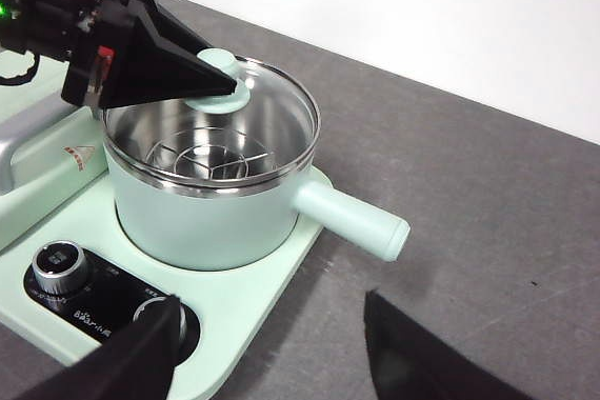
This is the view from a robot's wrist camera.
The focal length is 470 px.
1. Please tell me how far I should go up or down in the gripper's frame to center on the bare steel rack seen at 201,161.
down: 4.3 cm
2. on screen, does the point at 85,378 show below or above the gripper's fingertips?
below
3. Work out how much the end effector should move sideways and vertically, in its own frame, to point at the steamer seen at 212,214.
left: 3.9 cm / down: 5.1 cm
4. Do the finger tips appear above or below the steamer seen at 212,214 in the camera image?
below
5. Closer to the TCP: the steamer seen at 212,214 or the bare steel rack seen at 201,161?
steamer
